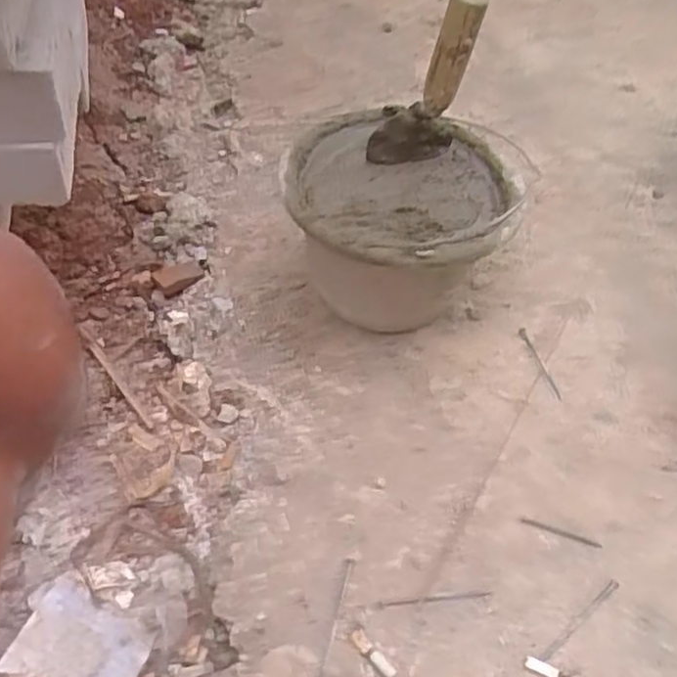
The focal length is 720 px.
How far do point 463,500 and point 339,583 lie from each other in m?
0.147

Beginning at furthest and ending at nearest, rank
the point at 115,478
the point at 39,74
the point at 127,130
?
the point at 127,130 → the point at 115,478 → the point at 39,74

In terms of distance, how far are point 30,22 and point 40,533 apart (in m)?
0.440

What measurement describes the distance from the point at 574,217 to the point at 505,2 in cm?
58.7

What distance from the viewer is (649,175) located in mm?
1047

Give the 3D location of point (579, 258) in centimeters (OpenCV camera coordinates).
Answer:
(31.1, -10.3, 92.3)

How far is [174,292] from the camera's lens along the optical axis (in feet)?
2.773

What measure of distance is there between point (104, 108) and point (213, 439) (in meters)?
0.543

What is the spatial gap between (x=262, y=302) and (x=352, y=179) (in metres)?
0.186

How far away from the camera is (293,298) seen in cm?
85.0

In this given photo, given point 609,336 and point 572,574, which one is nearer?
point 572,574

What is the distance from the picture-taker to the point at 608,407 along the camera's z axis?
2.554ft

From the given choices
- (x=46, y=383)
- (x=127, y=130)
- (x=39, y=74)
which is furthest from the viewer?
(x=127, y=130)

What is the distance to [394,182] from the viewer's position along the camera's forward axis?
750 millimetres

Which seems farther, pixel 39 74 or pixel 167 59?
pixel 167 59

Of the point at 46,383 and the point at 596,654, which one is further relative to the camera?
the point at 596,654

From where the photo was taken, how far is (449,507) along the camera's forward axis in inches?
27.30

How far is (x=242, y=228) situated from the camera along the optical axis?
0.908m

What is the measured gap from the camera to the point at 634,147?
42.57 inches

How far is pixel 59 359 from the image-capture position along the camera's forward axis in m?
0.280

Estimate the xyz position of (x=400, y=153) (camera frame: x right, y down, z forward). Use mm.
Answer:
(68, -202, 781)

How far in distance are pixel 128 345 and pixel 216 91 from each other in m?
0.487

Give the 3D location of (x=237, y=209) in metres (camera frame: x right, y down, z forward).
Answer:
(-0.131, -0.167, 0.929)
